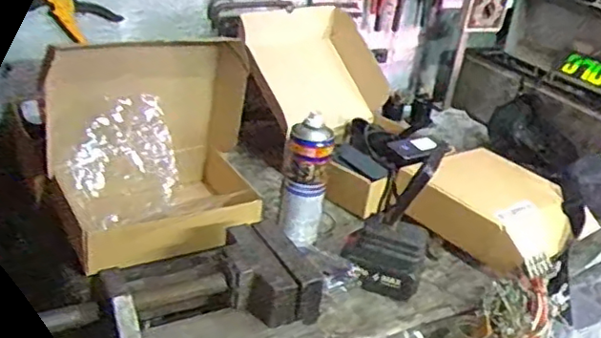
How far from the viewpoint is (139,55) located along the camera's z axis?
0.91 m

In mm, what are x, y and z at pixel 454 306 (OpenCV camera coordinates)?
(220, 195, 890)

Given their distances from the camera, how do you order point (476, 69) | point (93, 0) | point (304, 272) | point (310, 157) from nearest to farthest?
point (304, 272)
point (310, 157)
point (93, 0)
point (476, 69)

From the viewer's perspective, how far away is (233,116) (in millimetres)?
1051

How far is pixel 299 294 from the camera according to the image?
2.454ft

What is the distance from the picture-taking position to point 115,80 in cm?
92.5

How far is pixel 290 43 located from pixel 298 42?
18 millimetres

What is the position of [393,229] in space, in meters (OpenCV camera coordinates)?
(0.128, 0.084, 0.860)

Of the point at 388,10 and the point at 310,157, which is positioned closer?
the point at 310,157

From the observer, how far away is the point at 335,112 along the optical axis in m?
1.52

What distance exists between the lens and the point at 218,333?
2.417ft

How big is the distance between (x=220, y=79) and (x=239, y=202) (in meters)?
0.21

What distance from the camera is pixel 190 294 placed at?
74.9 cm

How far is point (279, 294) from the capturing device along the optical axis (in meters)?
0.74

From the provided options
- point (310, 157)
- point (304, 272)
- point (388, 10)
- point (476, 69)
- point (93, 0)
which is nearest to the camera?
point (304, 272)

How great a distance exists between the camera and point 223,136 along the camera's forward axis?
1.07 m

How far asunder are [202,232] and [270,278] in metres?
0.19

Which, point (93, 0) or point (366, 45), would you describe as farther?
point (366, 45)

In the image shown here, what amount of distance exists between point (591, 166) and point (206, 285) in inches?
30.95

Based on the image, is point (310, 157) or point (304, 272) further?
point (310, 157)

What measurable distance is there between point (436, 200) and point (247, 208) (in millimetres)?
292

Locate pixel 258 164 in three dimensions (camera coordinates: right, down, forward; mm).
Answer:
(-80, -8, 1178)

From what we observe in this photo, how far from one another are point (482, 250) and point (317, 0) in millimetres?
626
